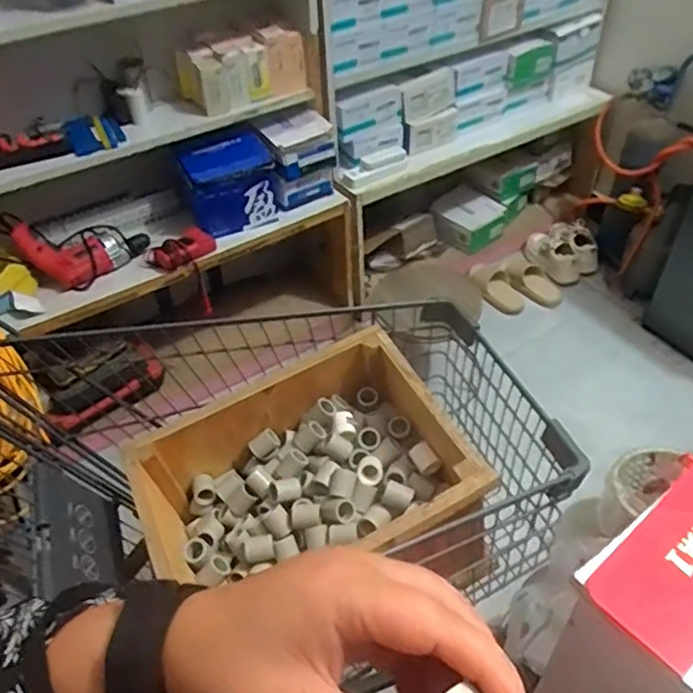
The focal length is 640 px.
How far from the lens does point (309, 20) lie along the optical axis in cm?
144.3

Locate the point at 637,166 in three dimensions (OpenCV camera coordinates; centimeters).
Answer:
(91.6, -56.6, 200.9)

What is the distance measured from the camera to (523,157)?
2306 mm

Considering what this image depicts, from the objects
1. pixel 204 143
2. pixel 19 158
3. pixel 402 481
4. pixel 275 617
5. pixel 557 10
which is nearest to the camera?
pixel 275 617

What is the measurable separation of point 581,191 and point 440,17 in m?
1.027

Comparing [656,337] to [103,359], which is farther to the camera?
[656,337]

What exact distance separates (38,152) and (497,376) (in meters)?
1.118

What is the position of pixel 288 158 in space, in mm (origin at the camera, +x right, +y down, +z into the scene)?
(-141, -458, 1555)

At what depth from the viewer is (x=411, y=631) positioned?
0.215 meters

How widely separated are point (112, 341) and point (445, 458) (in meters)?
1.030

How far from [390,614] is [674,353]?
197.8 cm

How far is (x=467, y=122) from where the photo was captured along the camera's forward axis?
1924 mm

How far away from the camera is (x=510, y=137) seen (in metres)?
2.051

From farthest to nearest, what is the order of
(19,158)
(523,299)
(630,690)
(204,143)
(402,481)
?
(523,299)
(204,143)
(19,158)
(402,481)
(630,690)

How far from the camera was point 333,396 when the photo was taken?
99.6 centimetres

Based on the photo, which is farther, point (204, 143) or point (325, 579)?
point (204, 143)

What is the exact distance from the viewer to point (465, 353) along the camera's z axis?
3.358ft

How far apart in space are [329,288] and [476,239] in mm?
597

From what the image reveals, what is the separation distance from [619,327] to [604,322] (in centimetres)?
4.6

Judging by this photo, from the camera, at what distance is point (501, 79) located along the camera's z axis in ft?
6.309

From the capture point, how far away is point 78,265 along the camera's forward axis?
146.2cm

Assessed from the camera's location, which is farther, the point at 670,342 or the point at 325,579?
the point at 670,342

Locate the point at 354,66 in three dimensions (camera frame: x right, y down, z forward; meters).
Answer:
(0.019, -0.704, 1.608)
